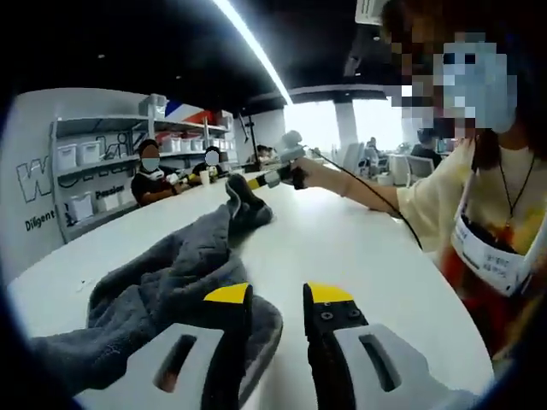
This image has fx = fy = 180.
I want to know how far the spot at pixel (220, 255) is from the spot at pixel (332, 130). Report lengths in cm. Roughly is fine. about 604 cm
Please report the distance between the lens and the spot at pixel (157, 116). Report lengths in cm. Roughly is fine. about 211 cm
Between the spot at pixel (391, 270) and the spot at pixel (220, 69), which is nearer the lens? the spot at pixel (391, 270)
